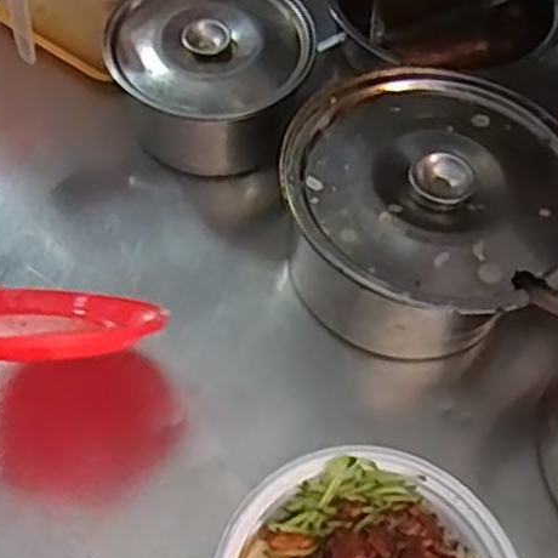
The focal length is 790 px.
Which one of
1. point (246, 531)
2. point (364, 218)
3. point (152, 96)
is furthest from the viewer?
point (152, 96)

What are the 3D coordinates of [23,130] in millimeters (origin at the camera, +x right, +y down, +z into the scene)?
(-298, -173, 908)

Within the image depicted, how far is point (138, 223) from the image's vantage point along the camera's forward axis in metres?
0.598

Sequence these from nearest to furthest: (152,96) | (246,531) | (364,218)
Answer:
(246,531) < (364,218) < (152,96)

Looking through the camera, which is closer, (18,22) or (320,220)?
(320,220)

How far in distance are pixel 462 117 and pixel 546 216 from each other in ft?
0.311

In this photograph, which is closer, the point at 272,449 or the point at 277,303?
the point at 272,449

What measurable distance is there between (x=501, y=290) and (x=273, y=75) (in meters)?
0.236

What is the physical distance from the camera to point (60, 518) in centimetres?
49.7

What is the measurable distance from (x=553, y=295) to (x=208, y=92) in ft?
0.902

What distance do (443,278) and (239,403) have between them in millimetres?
169

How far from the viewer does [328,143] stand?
1.736 ft

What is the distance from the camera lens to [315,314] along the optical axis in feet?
1.935

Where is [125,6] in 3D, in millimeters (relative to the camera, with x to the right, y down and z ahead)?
(-118, -209, 594)

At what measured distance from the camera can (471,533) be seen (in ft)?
1.506

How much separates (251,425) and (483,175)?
226 millimetres

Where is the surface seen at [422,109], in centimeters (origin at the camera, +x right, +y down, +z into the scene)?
(10.0, -11.8, 54.7)

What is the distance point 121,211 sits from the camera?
1.967 feet

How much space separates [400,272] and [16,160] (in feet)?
2.001

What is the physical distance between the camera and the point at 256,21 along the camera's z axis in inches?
23.44

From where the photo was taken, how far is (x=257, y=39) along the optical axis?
59.1 centimetres

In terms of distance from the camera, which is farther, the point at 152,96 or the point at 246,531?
the point at 152,96

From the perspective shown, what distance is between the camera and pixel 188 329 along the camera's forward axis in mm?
565
